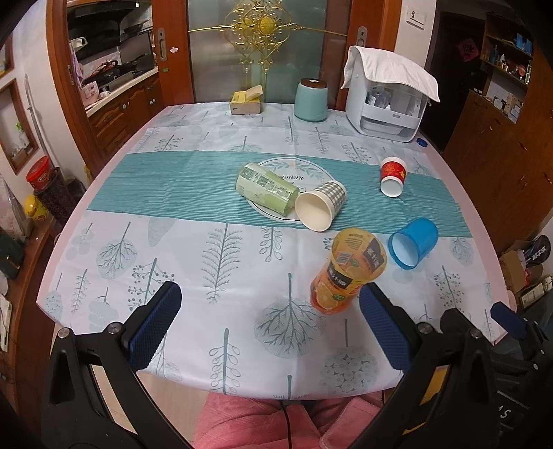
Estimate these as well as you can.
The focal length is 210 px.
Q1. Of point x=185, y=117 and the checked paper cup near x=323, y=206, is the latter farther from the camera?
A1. no

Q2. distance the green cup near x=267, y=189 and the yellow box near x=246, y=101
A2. about 461 mm

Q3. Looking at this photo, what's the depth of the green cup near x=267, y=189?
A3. about 365 mm

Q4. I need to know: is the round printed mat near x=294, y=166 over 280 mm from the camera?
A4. yes

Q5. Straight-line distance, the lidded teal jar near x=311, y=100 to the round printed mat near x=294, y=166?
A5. about 291 mm

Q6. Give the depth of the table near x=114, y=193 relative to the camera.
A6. about 419 mm

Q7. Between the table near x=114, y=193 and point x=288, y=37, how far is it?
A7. about 784 mm

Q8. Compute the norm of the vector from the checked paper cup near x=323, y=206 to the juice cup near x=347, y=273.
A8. about 161 mm

